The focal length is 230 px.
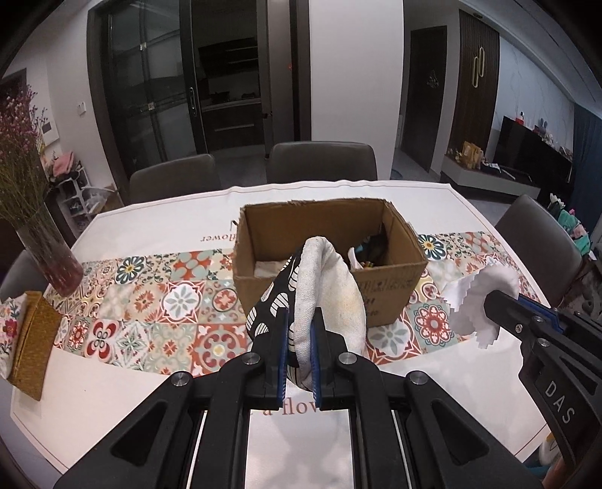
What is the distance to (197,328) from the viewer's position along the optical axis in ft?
1.19

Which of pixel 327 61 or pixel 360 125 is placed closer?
pixel 327 61

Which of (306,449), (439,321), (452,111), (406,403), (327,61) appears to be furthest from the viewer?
(452,111)

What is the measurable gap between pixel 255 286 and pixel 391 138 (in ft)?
5.16

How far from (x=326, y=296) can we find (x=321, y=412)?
0.22 metres

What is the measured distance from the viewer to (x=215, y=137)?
10.083 feet

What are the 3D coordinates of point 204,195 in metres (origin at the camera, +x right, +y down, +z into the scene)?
(-0.313, -0.201, 0.707)

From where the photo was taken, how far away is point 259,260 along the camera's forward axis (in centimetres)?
41.9

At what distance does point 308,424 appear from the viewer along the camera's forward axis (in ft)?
0.83

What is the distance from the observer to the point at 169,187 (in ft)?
2.35

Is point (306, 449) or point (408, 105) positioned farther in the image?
point (408, 105)

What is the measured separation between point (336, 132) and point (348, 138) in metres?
0.10

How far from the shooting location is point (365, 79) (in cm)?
108.4

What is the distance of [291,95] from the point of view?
1289 millimetres

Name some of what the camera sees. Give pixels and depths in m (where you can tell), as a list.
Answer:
- cloth [478,297]: 0.113 m
- woven mat [32,346]
- patterned tile runner [151,312]: 0.379 m
- open cardboard box [391,290]: 0.280 m

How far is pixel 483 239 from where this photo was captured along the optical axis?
515 mm

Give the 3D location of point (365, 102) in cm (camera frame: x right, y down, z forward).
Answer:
(43.0, -97.9, 120.1)

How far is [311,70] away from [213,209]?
1.10m
